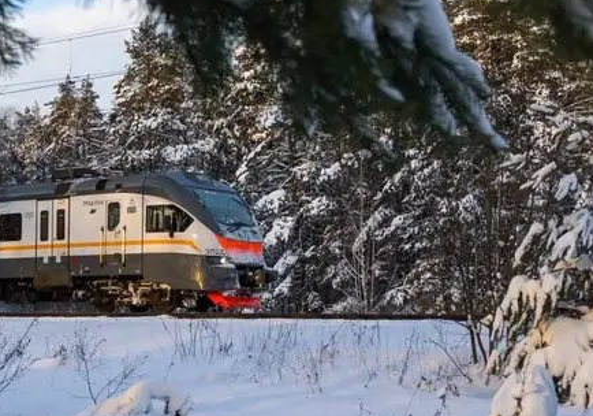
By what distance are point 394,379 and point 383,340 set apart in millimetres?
2151

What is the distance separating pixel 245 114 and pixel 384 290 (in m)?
24.2

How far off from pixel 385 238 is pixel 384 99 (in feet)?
78.5

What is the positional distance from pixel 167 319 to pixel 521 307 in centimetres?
682

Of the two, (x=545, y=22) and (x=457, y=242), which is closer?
(x=545, y=22)

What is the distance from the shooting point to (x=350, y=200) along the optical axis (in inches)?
981

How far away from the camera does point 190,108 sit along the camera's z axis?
8.70 feet

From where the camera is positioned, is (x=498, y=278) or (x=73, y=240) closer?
(x=498, y=278)

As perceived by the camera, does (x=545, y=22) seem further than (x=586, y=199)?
No

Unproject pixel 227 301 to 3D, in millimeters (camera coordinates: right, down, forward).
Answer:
(-1356, 1841, 18120)

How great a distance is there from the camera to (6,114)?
7.87m

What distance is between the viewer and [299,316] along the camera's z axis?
1407cm

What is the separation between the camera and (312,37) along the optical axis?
5.21 feet

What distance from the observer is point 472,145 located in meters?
1.89

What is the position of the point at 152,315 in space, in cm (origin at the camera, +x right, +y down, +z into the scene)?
(-240, 178, 1534)

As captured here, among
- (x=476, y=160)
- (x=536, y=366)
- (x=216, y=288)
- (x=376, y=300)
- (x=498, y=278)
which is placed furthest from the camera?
(x=376, y=300)

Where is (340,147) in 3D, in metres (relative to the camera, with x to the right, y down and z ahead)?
(0.11, -0.15, 2.26)

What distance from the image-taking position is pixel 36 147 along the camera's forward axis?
91.1 ft

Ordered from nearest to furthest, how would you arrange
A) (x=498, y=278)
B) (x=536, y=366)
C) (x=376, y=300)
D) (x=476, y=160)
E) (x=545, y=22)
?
1. (x=545, y=22)
2. (x=476, y=160)
3. (x=536, y=366)
4. (x=498, y=278)
5. (x=376, y=300)

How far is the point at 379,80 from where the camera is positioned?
1697 mm

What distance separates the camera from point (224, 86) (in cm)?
196

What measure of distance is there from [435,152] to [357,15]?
475 millimetres

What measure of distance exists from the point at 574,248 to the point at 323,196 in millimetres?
18435
